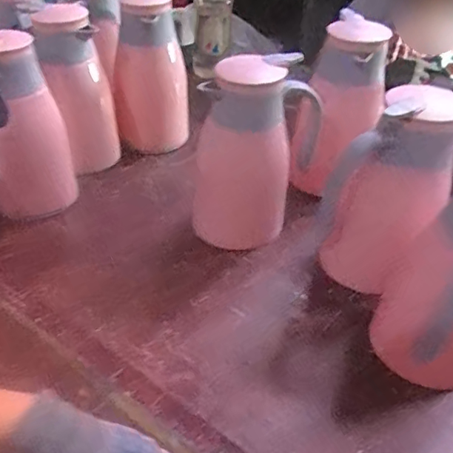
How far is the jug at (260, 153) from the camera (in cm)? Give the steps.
Edge pixels: (256, 54), (245, 251)
Physical span ≈ 28.2 cm
Span in the image = √((256 − 245)² + (251 − 54)²) = 197 px
Focal length ≈ 480 px
Depth = focal length × physical span / span in the image = 480 × 28.2 / 197 = 68.7 cm
